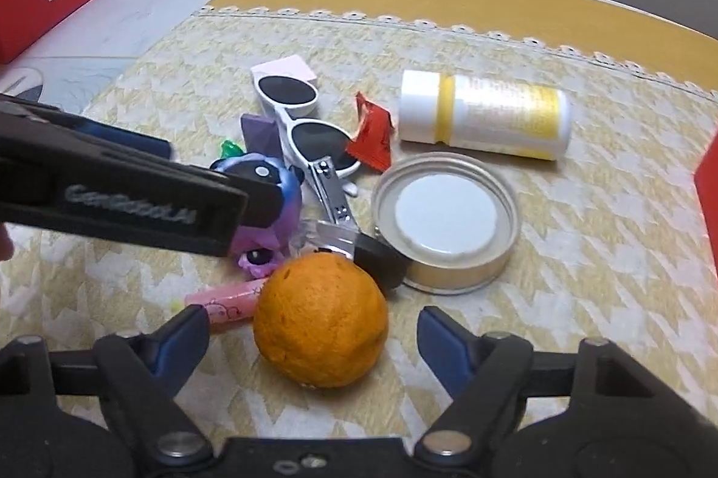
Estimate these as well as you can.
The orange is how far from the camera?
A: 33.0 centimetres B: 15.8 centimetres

B

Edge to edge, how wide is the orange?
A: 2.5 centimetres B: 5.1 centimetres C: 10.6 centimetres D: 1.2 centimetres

B

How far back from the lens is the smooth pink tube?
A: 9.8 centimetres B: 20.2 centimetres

B

